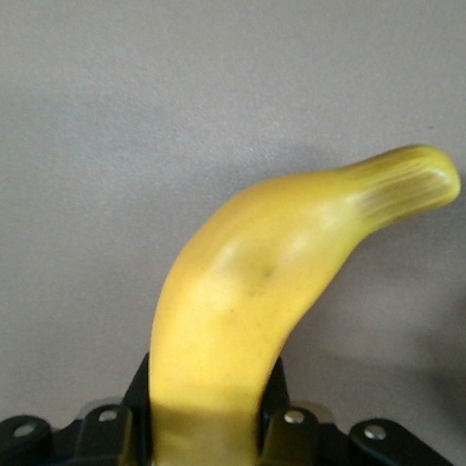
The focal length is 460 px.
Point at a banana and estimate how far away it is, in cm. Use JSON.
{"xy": [241, 283], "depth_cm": 11.5}
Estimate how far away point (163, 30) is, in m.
0.174
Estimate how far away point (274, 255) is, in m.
0.116
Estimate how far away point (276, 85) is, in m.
0.166
